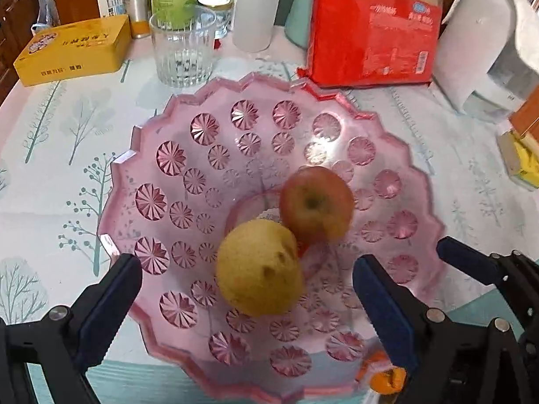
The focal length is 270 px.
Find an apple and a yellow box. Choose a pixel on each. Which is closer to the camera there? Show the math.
Apple: at (315, 196), depth ≈ 20.6 cm
Yellow box: at (92, 45), depth ≈ 29.3 cm
Comparison: 20.6 < 29.3
Closer: apple
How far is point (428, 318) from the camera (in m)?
0.060
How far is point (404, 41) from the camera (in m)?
0.317
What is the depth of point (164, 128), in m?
0.219
